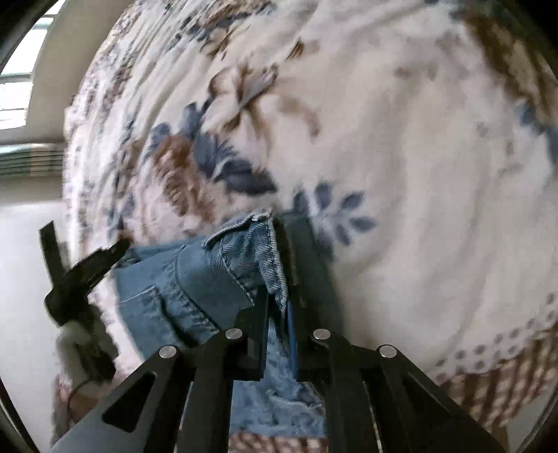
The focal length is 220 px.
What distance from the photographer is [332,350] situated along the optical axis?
2.61 inches

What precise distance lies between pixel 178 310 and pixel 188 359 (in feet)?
0.348

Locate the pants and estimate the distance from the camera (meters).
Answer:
(195,285), 0.145 meters

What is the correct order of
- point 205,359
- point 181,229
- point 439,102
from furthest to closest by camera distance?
point 181,229 → point 439,102 → point 205,359

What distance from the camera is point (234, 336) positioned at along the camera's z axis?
75 millimetres

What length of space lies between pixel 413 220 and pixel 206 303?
0.150 meters

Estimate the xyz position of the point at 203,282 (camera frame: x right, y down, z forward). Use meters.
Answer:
(-0.050, 0.032, 0.141)

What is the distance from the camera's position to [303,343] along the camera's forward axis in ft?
0.245

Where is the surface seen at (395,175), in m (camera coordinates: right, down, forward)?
(0.072, -0.036, 0.113)

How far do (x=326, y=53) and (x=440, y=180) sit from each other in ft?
0.406

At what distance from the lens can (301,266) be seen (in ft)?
0.445

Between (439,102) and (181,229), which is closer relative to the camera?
(439,102)

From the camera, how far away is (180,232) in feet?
0.692

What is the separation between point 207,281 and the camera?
14.0cm

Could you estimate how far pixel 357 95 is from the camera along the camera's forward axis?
114 millimetres

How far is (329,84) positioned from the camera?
0.123 meters

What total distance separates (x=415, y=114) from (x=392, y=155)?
0.109ft

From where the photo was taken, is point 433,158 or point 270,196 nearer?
point 433,158
